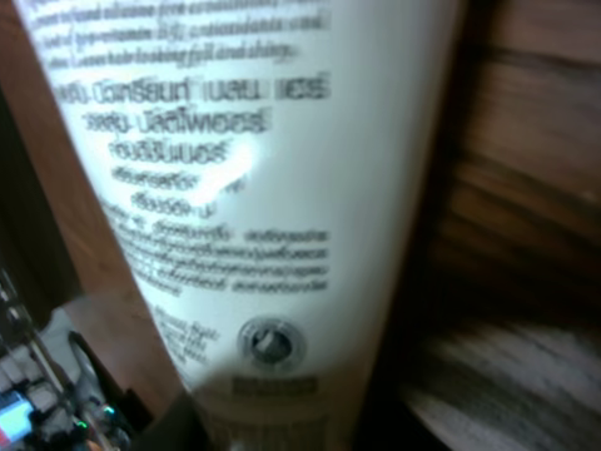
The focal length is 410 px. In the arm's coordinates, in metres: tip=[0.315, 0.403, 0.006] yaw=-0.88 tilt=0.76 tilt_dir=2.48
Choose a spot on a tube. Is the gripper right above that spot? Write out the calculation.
Tube: pixel (248, 105)
Where the gripper would land: (330, 333)
Offset right in the image ≈ 0.007 m, after correcting for the viewing angle (in raw pixels, the point is left of the landing spot)
Offset up in the image ≈ 0.067 m
Image right, in the arm's axes = (cos(yaw), sin(yaw)) = (cos(-0.88), sin(-0.88)) = (0.637, -0.771)
Image up, in the arm's axes = (-sin(yaw), cos(yaw)) = (0.771, 0.637)
Move = offset right * image right + offset up * image up = 0.007 * (0.637, -0.771) + 0.067 * (0.771, 0.637) = (0.056, 0.037) m
Target = tip + move = (0.315, 0.403) + (0.056, 0.037) = (0.371, 0.440) m
Distance to move = sqrt(0.056^2 + 0.037^2) = 0.067 m
Lined up (within 0.02 m)? 0.067 >= 0.02, so no
